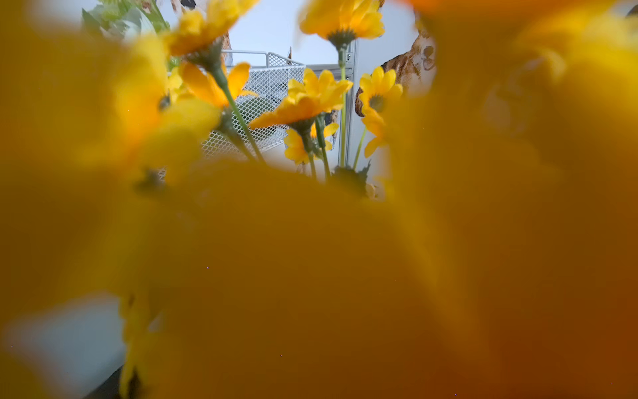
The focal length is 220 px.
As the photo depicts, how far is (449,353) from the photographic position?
8.6 centimetres

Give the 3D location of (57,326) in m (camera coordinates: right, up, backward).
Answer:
(-0.318, -0.154, -0.277)

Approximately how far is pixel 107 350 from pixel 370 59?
89.0 cm

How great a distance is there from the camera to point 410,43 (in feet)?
2.183

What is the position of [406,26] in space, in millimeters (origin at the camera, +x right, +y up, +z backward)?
(279, 465, -657)

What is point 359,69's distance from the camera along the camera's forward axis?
2.445 feet

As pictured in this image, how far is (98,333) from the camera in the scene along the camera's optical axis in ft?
1.040

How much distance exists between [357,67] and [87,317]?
33.22 inches

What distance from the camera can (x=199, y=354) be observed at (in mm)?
82

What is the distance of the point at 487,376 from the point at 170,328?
0.108 m

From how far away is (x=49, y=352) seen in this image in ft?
0.908

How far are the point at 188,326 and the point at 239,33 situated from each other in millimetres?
451

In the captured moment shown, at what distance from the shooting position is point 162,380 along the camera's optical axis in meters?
0.081

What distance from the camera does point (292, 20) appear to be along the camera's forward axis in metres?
0.501

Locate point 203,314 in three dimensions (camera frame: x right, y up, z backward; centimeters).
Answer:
(-4.2, -4.3, -8.6)

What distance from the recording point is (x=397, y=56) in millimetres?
688
